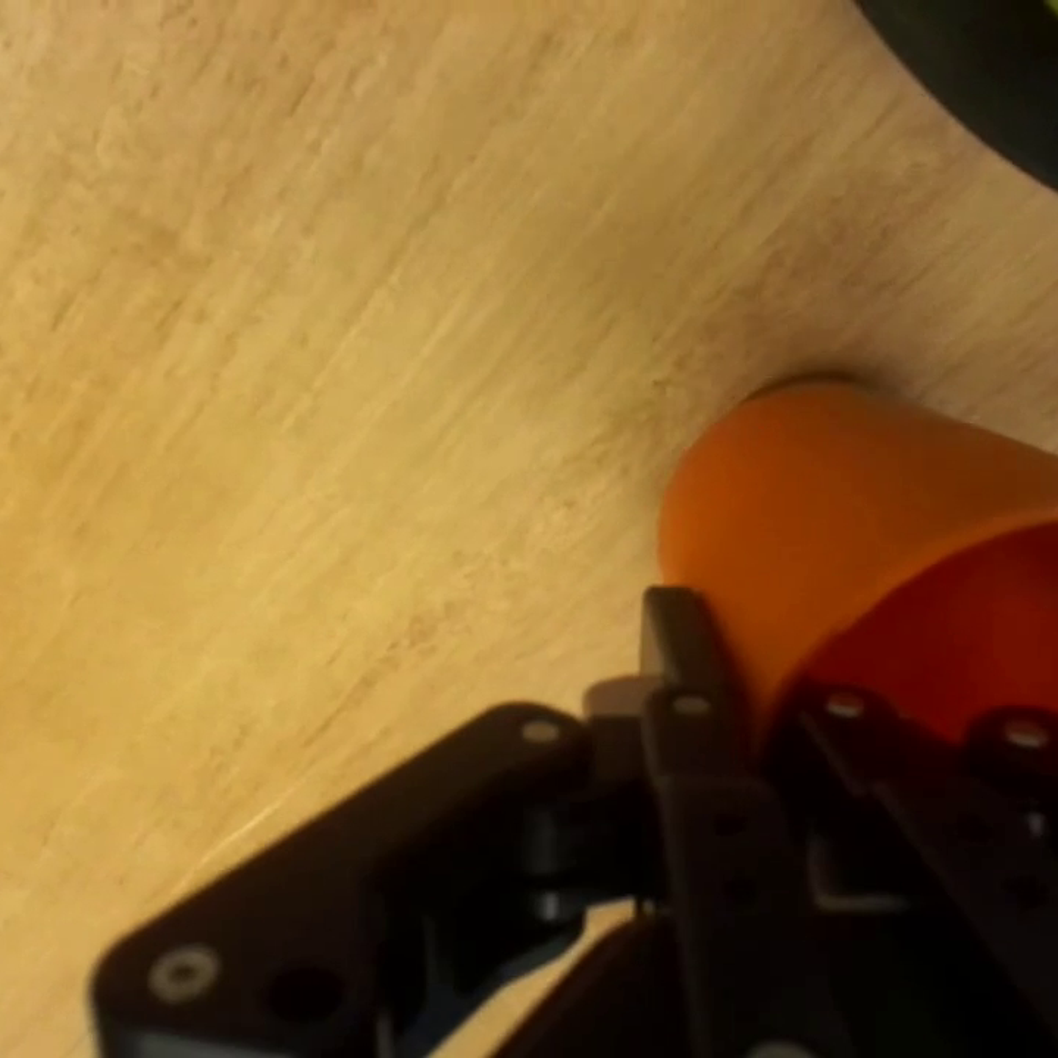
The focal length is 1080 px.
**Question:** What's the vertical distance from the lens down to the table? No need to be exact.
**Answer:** 20 centimetres

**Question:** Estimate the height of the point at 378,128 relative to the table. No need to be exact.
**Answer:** 0 centimetres

